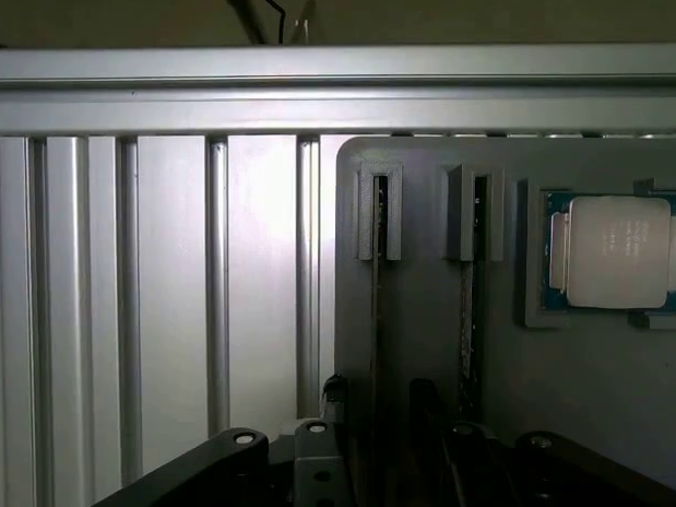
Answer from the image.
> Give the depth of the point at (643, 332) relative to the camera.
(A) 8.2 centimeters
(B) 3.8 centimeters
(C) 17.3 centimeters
(C) 17.3 centimeters
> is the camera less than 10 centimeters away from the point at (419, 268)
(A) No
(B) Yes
(A) No
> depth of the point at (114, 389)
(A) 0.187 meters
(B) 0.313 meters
(A) 0.187 meters
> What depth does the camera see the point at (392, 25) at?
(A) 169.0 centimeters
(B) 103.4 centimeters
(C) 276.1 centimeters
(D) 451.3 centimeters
(B) 103.4 centimeters
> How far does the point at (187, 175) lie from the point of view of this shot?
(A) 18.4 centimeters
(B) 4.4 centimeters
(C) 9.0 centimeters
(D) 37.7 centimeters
(A) 18.4 centimeters
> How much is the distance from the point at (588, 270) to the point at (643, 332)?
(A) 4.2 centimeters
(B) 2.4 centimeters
(A) 4.2 centimeters
